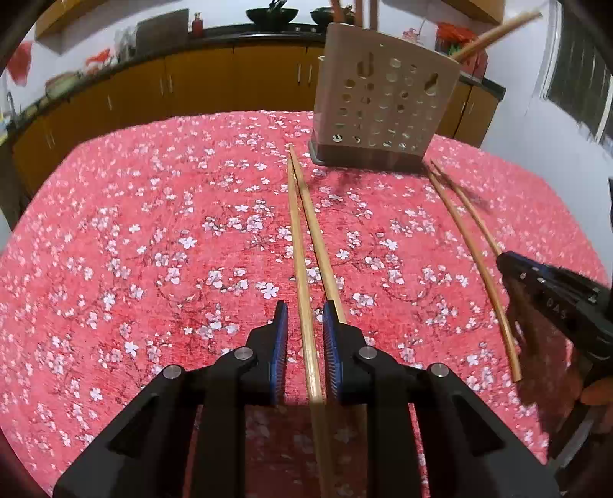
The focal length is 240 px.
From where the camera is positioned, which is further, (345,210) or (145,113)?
(145,113)

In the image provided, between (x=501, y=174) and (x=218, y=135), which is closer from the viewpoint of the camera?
(x=218, y=135)

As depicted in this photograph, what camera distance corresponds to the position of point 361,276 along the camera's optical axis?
0.15 metres

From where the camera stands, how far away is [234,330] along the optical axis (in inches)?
4.67

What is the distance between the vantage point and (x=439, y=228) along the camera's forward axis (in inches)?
7.38

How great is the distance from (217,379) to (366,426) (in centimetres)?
8.1

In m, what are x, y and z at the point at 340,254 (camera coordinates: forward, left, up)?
(0.158, -0.024, -0.004)

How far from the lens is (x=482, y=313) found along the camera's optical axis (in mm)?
136

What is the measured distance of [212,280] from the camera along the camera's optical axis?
0.445 feet

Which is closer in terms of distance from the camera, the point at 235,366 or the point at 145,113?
the point at 235,366

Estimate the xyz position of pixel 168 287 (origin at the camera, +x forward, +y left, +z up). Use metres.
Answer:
(0.128, 0.086, -0.024)

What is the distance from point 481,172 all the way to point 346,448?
40.4 cm

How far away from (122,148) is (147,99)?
1143 mm

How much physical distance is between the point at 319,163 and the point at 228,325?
0.574 feet

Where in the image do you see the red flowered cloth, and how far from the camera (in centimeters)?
(153, 238), 15.0 centimeters

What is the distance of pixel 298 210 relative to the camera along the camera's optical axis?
17.9 cm

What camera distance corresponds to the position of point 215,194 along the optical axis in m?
0.18

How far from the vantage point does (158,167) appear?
206mm
